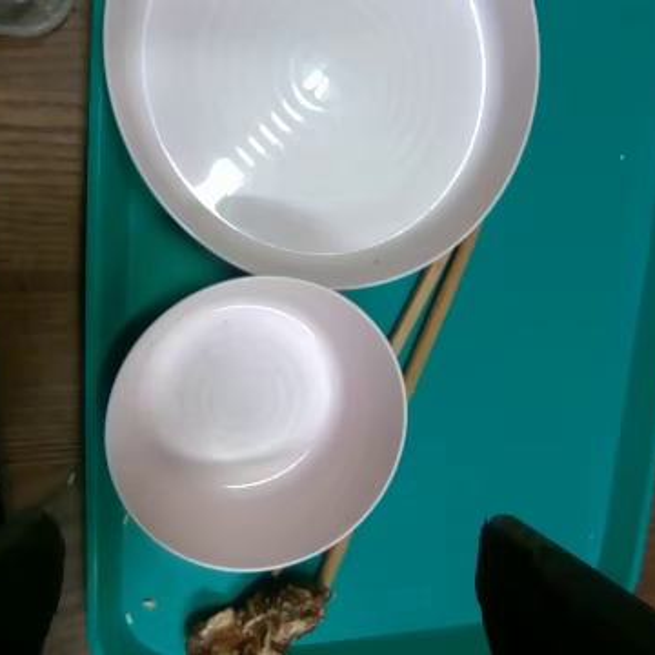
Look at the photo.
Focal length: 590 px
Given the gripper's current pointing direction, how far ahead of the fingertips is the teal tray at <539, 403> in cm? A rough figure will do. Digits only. 20
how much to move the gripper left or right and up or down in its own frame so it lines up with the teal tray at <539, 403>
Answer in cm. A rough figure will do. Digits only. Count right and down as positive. [14, 10]
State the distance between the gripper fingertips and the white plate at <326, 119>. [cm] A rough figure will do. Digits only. 21
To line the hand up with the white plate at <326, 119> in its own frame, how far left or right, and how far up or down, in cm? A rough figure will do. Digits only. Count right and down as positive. [2, -4]
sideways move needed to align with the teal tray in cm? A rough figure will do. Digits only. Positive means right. 14
